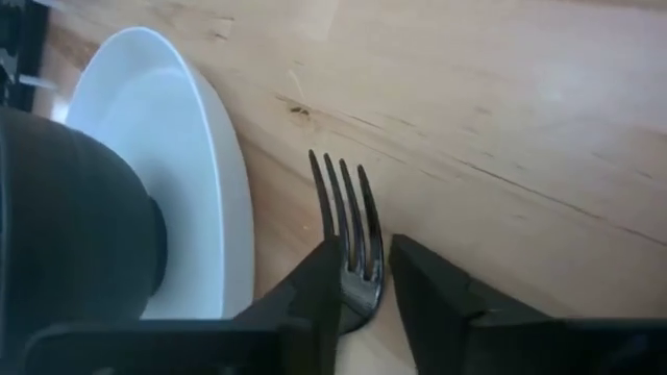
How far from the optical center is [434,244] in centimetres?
9.7

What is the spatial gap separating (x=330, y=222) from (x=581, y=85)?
0.08m

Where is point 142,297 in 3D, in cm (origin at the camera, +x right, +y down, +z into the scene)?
(-9.5, 5.3, 16.7)

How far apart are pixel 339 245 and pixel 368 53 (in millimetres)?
62

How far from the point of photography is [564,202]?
0.08 metres

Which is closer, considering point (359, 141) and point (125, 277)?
point (359, 141)

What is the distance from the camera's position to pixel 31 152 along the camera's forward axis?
135mm

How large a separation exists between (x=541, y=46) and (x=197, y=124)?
0.468 ft

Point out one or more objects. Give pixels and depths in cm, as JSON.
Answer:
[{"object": "tines", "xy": [344, 203], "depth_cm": 11.4}]

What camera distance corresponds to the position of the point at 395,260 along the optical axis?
0.325 ft

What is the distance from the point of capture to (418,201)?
100mm

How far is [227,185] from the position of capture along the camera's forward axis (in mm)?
128

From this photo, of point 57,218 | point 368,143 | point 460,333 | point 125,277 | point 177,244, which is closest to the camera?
point 460,333

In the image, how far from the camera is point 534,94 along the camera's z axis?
0.08 meters

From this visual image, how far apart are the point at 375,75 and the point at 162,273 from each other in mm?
156

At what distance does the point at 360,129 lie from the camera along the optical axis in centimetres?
11.1

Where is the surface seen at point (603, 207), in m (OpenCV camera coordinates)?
(0.059, 0.004, 0.074)

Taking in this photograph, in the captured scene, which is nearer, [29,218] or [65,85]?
[29,218]
